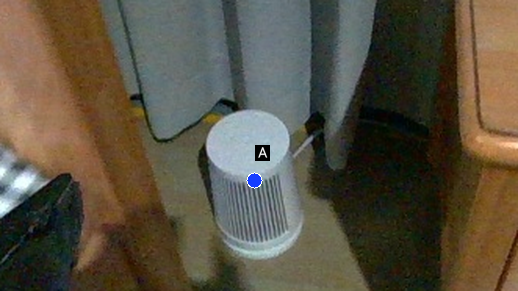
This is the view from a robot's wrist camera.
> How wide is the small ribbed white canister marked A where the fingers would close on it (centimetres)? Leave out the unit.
11.1
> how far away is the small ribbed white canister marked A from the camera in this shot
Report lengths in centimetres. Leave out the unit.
79.2
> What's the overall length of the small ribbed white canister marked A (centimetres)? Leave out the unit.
21.6
